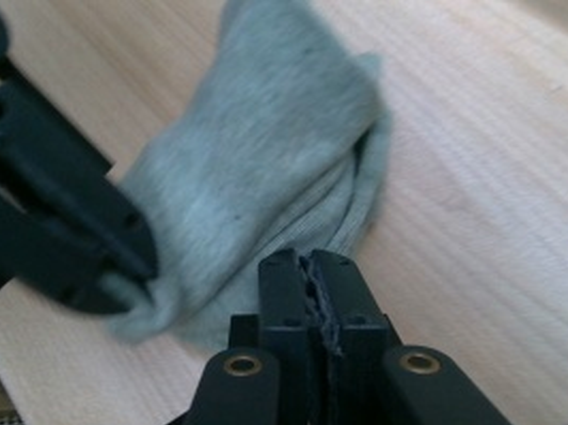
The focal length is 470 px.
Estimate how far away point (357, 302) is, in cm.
6.8
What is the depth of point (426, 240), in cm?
11.2
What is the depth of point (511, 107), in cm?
11.6
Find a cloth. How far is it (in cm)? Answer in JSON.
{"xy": [255, 180], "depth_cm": 8.6}
